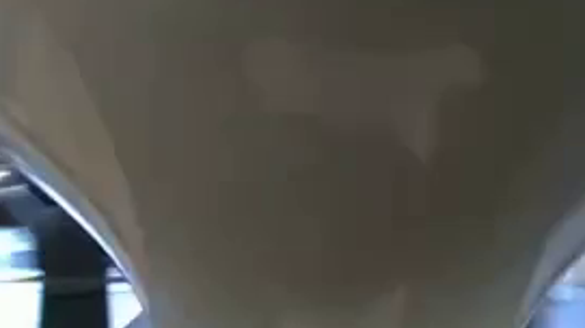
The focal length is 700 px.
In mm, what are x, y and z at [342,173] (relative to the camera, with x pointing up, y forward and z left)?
(-1, 52, -3)

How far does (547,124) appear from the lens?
0.051 metres

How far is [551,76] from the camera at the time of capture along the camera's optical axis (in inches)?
1.95

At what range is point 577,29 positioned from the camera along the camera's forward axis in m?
0.048

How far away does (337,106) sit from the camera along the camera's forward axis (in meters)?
0.049

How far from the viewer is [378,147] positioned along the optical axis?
51 mm

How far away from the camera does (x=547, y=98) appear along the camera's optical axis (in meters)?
0.050

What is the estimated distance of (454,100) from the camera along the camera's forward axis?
0.162ft

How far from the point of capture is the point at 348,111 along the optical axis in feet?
0.162

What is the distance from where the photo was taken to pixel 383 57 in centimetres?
4.8
